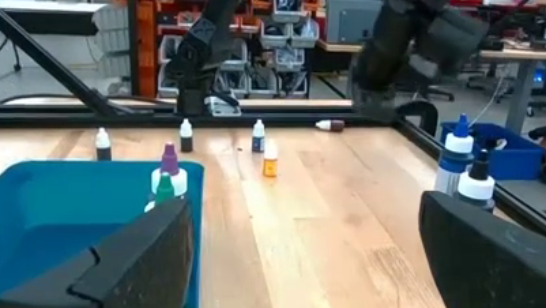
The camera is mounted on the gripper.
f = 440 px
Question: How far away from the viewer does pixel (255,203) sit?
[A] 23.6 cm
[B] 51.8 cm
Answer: B

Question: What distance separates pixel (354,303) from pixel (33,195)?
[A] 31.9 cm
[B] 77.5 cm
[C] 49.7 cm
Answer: A

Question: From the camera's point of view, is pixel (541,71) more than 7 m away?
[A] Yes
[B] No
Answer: B

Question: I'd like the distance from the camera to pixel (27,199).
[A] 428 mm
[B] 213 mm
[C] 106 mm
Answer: A

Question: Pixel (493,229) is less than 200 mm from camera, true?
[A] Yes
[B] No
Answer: A

